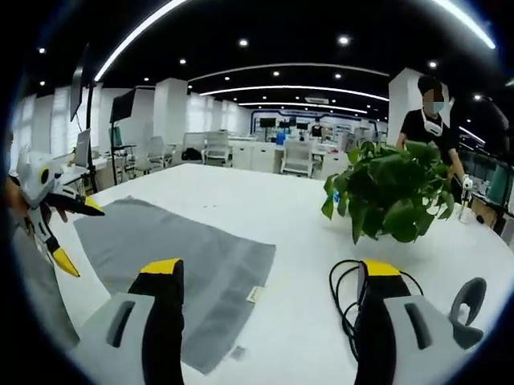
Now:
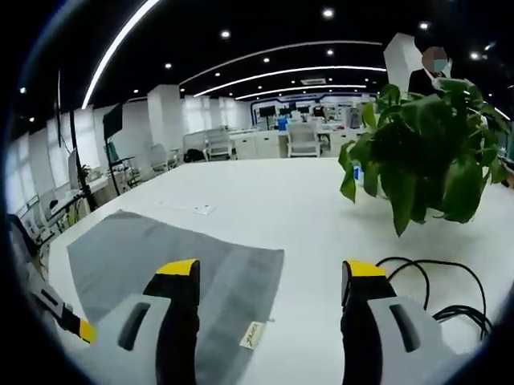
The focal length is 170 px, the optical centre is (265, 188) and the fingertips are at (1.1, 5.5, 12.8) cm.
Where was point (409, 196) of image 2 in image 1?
[363, 219]
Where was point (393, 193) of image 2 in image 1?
[355, 216]
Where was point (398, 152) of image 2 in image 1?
[367, 189]
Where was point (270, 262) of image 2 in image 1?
[266, 251]
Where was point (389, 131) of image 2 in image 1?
[362, 174]
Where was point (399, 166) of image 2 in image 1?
[366, 198]
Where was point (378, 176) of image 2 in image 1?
[347, 203]
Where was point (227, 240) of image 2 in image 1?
[234, 234]
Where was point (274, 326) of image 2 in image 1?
[268, 289]
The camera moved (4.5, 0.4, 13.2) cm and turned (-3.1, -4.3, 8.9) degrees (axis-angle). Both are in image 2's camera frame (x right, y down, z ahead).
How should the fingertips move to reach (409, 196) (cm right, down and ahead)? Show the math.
Same point in image 1: (363, 219)
Lens distortion: too large to triangulate
Estimated depth ≈ 15.9 cm
Right of the camera ≈ 18.5 cm
Down from the camera ≈ 1.0 cm
From the fingertips = (right, down, depth) - fingertips = (18.5, 1.0, 15.9) - (1.1, 5.5, 12.8) = (17.4, -4.5, 3.1) cm
Between the fingers? no
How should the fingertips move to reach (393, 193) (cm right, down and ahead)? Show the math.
Same point in image 1: (355, 216)
Lens distortion: too large to triangulate
Estimated depth ≈ 19.2 cm
Right of the camera ≈ 18.3 cm
Down from the camera ≈ 0.7 cm
From the fingertips = (right, down, depth) - fingertips = (18.3, 0.7, 19.2) - (1.1, 5.5, 12.8) = (17.2, -4.8, 6.4) cm
Between the fingers? no
